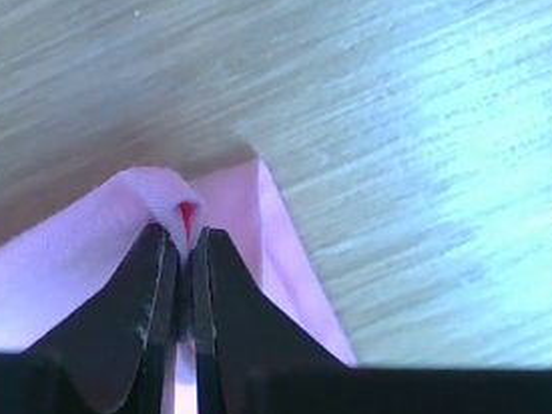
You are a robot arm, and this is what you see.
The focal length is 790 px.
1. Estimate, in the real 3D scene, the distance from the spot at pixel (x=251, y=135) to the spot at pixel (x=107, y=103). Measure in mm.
42
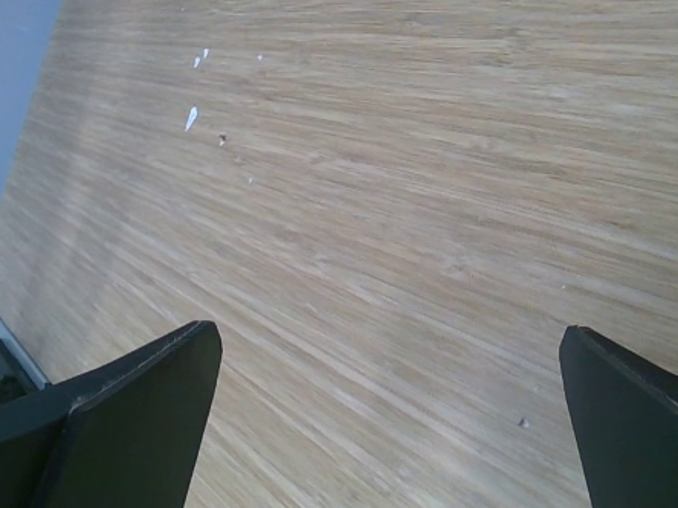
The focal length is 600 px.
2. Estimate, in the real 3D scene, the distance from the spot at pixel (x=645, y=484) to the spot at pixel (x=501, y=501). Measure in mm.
108
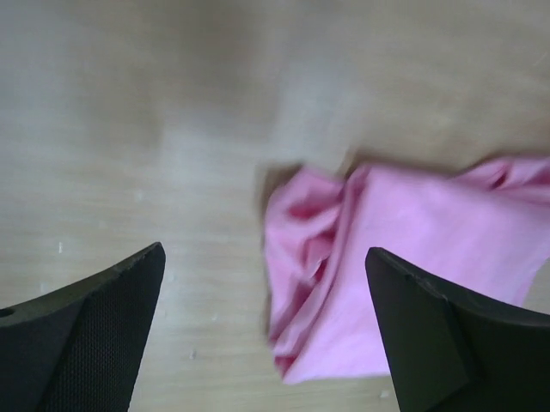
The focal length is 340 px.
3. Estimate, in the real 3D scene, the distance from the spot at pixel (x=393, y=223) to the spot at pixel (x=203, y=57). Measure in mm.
155
